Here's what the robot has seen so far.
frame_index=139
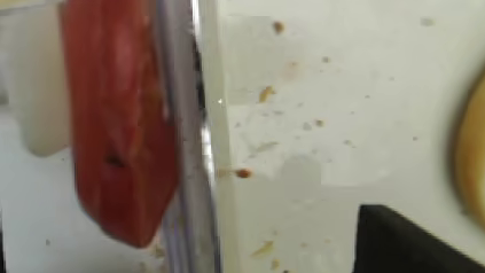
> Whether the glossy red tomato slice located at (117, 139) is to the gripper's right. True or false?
false
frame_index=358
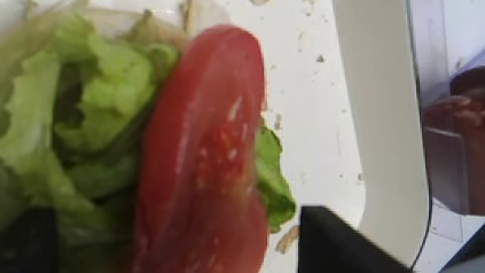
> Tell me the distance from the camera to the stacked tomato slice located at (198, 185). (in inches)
5.0 inches from the camera.
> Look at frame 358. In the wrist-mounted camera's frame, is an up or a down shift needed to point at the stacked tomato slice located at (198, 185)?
I'd say up.
